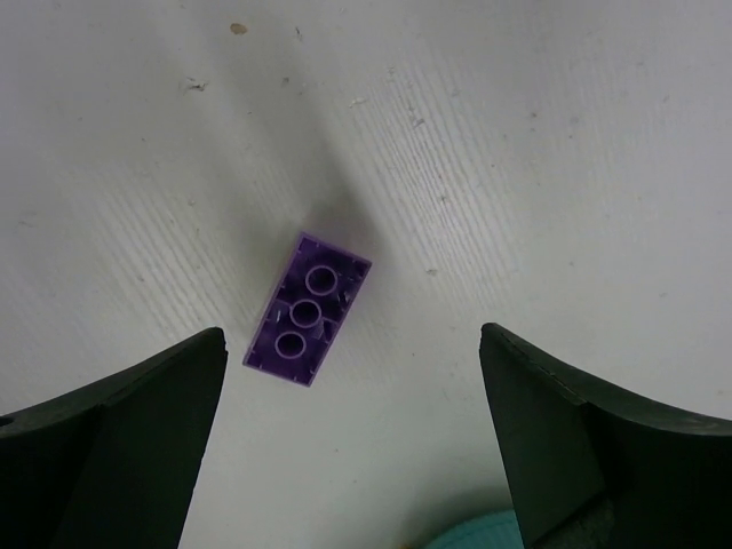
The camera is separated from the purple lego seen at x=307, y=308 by 19.1 centimetres.
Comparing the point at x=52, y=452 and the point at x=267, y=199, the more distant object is the point at x=267, y=199.
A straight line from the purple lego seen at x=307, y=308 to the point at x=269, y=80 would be 9.2 centimetres long.
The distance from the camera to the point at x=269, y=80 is 17.7 centimetres.
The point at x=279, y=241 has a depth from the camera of 20.0 centimetres.
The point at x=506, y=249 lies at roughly 21.6 centimetres from the camera.
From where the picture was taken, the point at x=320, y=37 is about 17.4 centimetres away.
